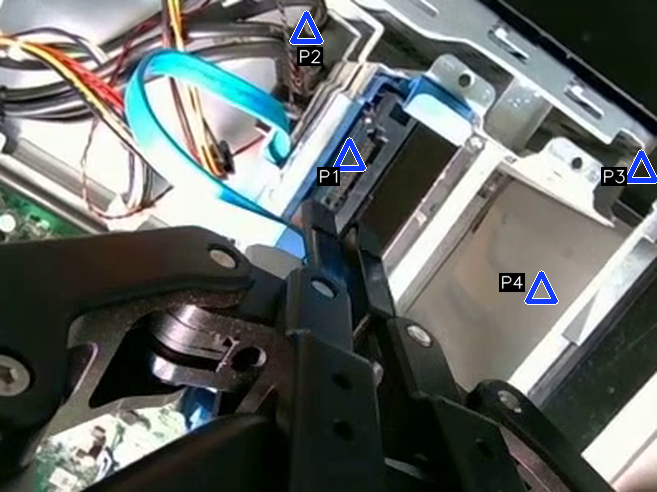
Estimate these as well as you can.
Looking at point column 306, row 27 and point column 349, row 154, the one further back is point column 306, row 27.
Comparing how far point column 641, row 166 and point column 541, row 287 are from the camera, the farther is point column 541, row 287.
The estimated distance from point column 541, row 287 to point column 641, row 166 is 71 mm.
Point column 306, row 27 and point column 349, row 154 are 120 mm apart.
